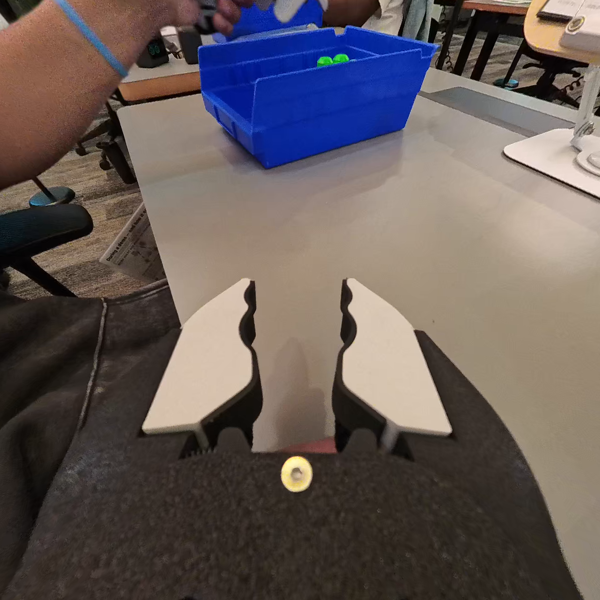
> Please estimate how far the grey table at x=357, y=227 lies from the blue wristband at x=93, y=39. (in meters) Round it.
0.32 meters.
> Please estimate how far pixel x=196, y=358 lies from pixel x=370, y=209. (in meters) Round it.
0.28 meters.
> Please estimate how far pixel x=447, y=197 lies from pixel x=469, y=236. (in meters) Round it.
0.07 meters.
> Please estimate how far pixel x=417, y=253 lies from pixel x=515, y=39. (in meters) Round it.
5.71 meters.
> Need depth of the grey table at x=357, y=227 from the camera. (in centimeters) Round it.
28 centimeters.
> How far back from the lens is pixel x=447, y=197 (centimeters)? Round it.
31 centimeters.
